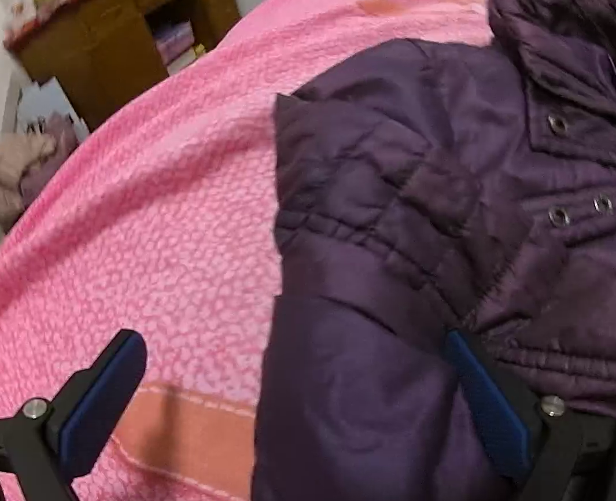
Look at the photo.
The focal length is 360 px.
Let me know the depth of pixel (471, 6).
34.7 cm

Tell which is farther away: pixel (136, 32) or pixel (176, 62).
pixel (176, 62)

is pixel (129, 22) nearer to camera compared to pixel (388, 453)
True or false?
false

Find the distance between pixel (387, 412) and the camera.
8.9 cm

Let me know whether pixel (32, 195) is farther from the camera than 170 cm. True or false?
false

